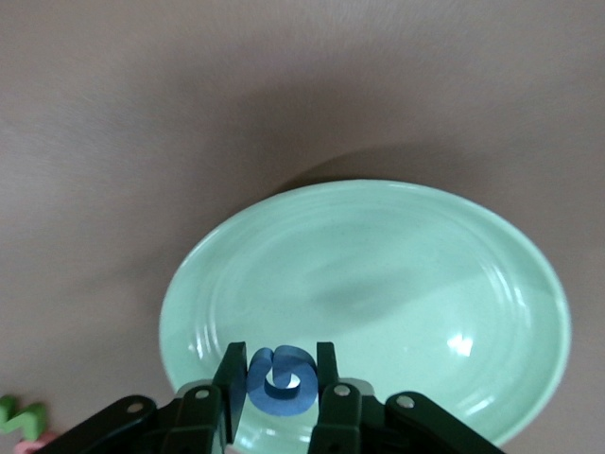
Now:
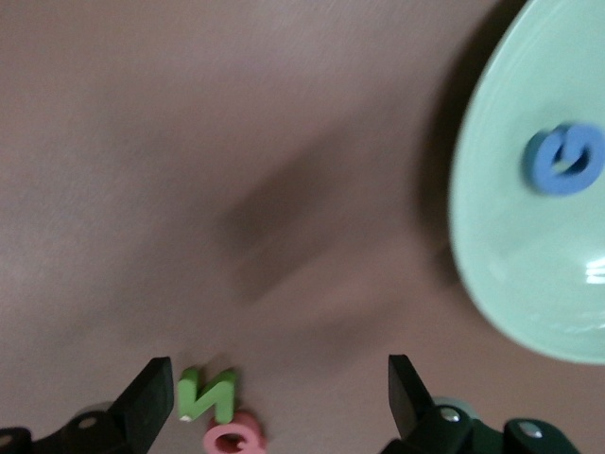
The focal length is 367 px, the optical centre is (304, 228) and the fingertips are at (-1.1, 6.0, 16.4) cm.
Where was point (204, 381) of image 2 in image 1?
[16, 409]
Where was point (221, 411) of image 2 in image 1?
[26, 433]
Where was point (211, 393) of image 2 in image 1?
[19, 418]
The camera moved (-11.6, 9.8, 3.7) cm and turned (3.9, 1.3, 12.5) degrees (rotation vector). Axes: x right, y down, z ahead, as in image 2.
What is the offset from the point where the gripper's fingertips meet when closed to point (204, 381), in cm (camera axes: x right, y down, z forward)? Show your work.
Same point in image 1: (16, 409)
Lens distortion: small
Without the rotation = (16, 409) rotated by (-3.9, -1.3, -12.5) degrees = (41, 508)
Parallax in x = 41 − 204 = -163 px
Pixels from centre = 41 − 304 = -263 px
Depth = (focal length × move right − pixels from centre × move ahead) ÷ parallax = (367 × (-11.6) − (-263) × 3.7) ÷ (-163) = (-4257.2 − (-973.1)) ÷ (-163) = -3284.1 ÷ (-163) = 20.1 cm
Right of the camera = (x − centre x) × depth ÷ focal length = (204 − 304) × 20.1 ÷ 367 = -5.5 cm
Down from the camera = (y − centre y) × depth ÷ focal length = (381 − 228) × 20.1 ÷ 367 = 8.4 cm
Offset = (right, down, depth) − fingertips = (-5.5, 8.4, 20.1) − (-1.1, 6.0, 16.4) = (-4.4, 2.4, 3.7) cm
Between the fingers? no
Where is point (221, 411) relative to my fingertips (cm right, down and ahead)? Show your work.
Same point in image 1: (26, 433)
Lens distortion: small
Without the rotation = (26, 433) rotated by (-3.9, -1.3, -12.5) degrees = (56, 532)
Parallax in x = 56 − 221 = -165 px
Pixels from centre = 56 − 304 = -248 px
Depth = (focal length × move right − pixels from centre × move ahead) ÷ parallax = (367 × (-11.6) − (-248) × 3.7) ÷ (-165) = (-4257.2 − (-917.6)) ÷ (-165) = -3339.6 ÷ (-165) = 20.2 cm
Right of the camera = (x − centre x) × depth ÷ focal length = (221 − 304) × 20.2 ÷ 367 = -4.6 cm
Down from the camera = (y − centre y) × depth ÷ focal length = (411 − 228) × 20.2 ÷ 367 = 10.1 cm
Offset = (right, down, depth) − fingertips = (-4.6, 10.1, 20.2) − (-1.1, 6.0, 16.4) = (-3.5, 4.1, 3.8) cm
Between the fingers? no
